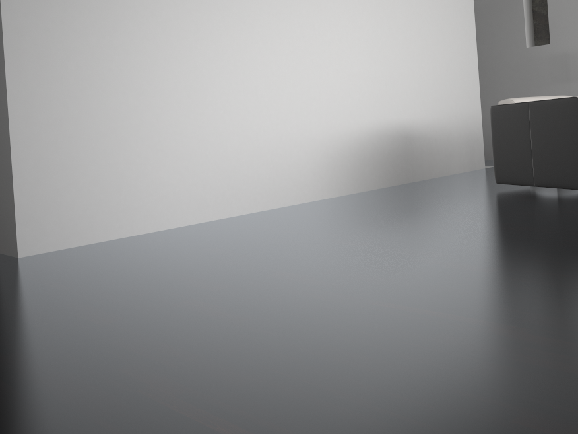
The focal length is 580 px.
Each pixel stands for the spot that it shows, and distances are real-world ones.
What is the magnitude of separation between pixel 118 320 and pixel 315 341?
2.21 ft

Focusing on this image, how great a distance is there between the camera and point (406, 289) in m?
1.98

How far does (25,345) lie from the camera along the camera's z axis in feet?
5.58

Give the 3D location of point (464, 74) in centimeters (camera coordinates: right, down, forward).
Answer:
(196, -157, 631)

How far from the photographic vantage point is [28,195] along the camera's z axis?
309 centimetres

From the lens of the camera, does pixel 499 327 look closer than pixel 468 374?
No

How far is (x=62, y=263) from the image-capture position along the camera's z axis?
2846 millimetres

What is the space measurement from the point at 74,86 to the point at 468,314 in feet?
8.22

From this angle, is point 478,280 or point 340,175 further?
point 340,175

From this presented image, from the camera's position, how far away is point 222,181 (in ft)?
13.1

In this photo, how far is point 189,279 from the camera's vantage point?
2.35 meters

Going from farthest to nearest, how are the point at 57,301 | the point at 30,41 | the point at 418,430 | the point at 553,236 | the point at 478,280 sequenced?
1. the point at 30,41
2. the point at 553,236
3. the point at 57,301
4. the point at 478,280
5. the point at 418,430

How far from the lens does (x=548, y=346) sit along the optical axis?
141 cm

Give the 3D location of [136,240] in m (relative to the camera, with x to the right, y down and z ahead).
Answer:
(-0.86, 0.13, 3.37)

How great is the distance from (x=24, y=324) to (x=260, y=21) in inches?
116

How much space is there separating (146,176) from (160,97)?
0.51 metres

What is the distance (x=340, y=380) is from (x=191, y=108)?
9.14ft

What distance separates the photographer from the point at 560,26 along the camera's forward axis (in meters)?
7.12

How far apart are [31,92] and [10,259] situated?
2.88 ft

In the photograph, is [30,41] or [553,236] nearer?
[553,236]

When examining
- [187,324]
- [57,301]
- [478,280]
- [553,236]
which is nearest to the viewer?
[187,324]

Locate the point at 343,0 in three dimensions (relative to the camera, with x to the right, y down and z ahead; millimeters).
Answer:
(470, -1857, 4809)

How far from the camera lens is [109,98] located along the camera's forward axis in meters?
3.37
